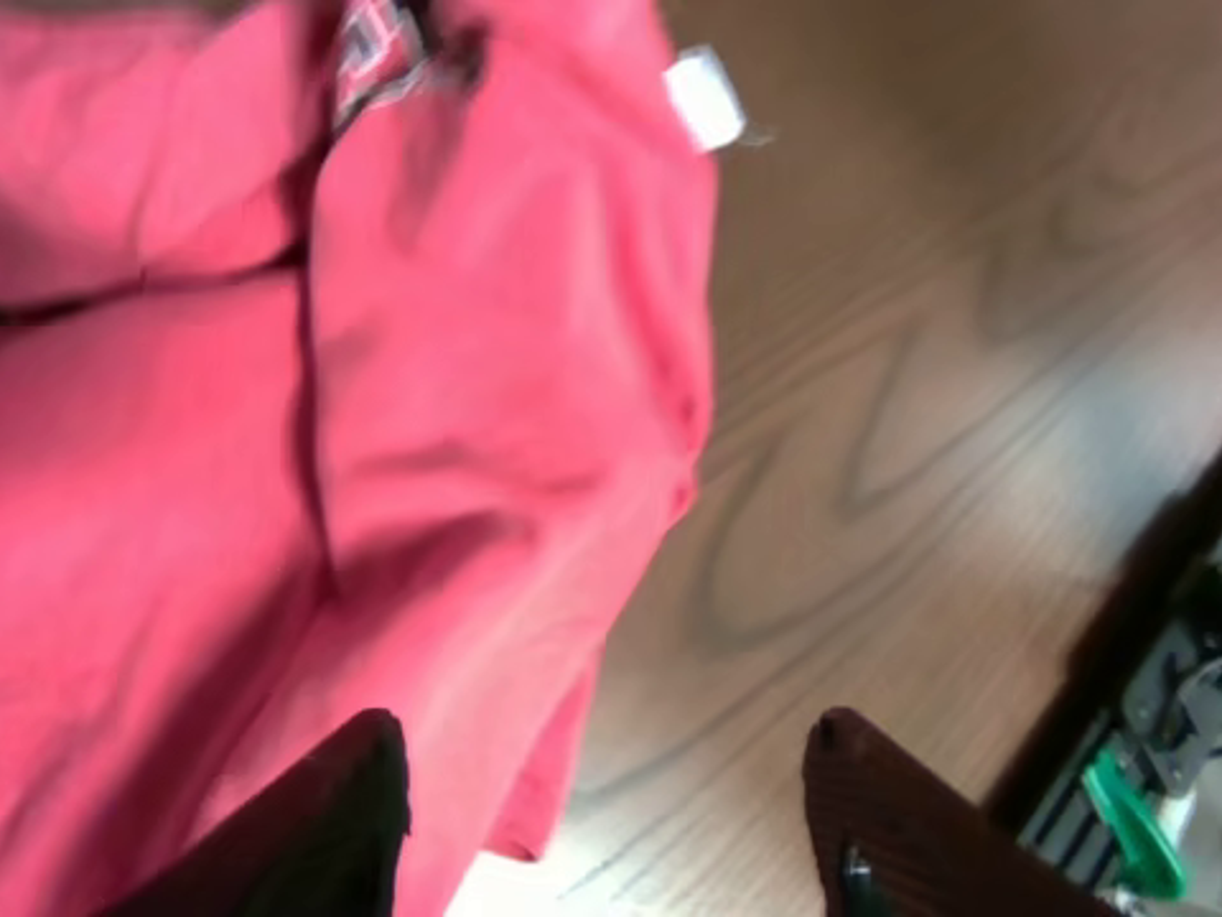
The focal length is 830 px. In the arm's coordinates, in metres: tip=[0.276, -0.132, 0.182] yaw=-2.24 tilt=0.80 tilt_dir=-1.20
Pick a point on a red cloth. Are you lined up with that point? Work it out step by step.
Red cloth: at (217, 510)
Spot straight below the gripper: (350, 683)
Offset right in the image: about -0.037 m
Offset up in the image: about 0.050 m
Image right, in the arm's axes = (cos(yaw), sin(yaw)) = (cos(-2.24), sin(-2.24)) = (-0.620, -0.784)
Image up, in the arm's axes = (-sin(yaw), cos(yaw)) = (0.784, -0.620)
Move = offset right * image right + offset up * image up = -0.037 * (-0.620, -0.784) + 0.050 * (0.784, -0.620) = (0.062, -0.002) m
Goal = tip + move = (0.276, -0.132) + (0.062, -0.002) = (0.338, -0.134) m
Distance to move = sqrt(0.062^2 + (-0.002)^2) = 0.062 m
Lined up (within 0.02 m)? 0.062 >= 0.02, so no
